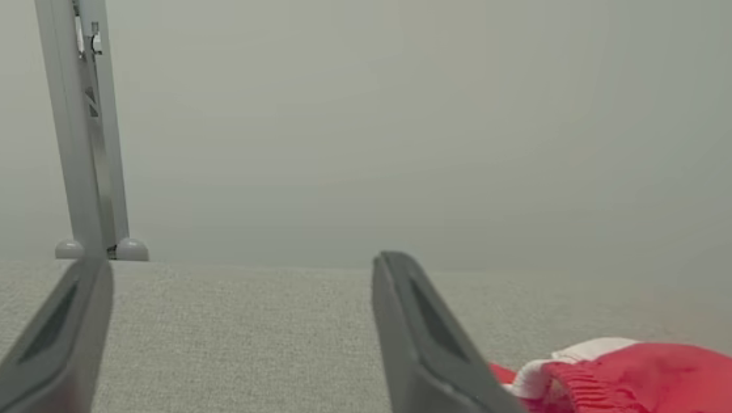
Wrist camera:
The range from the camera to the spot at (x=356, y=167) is 0.77 metres.
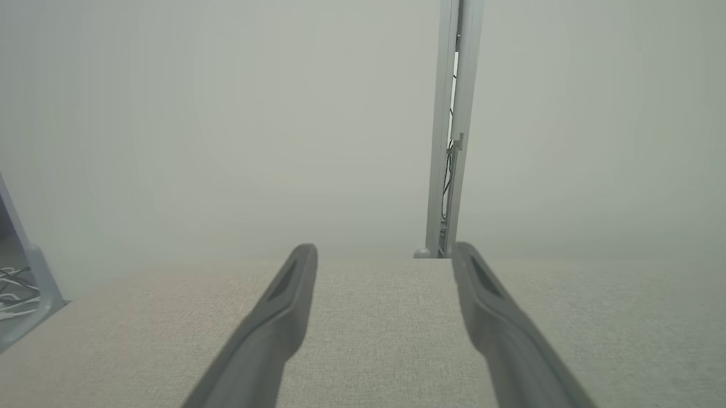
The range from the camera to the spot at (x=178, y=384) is 0.28 metres.
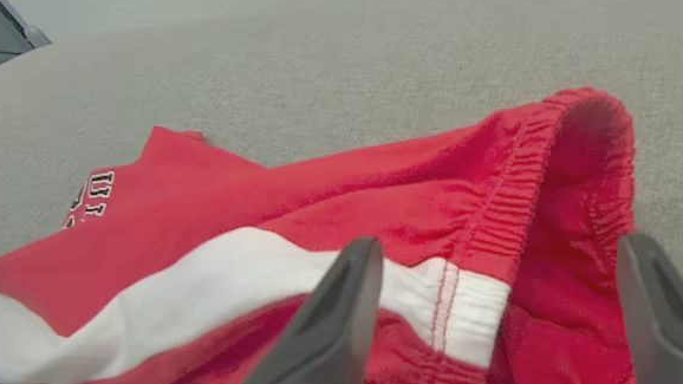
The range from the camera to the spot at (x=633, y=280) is 0.09 metres.
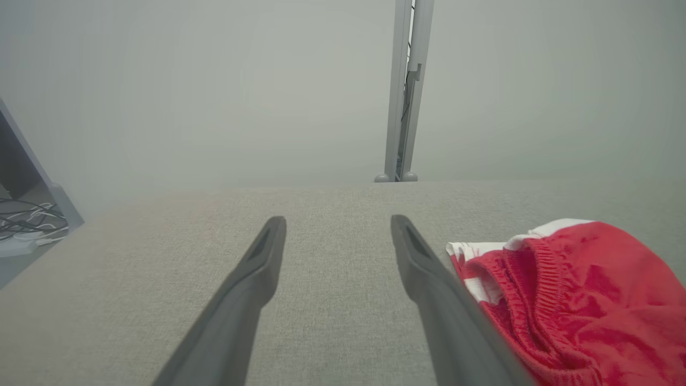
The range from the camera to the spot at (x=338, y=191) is 0.39 metres.
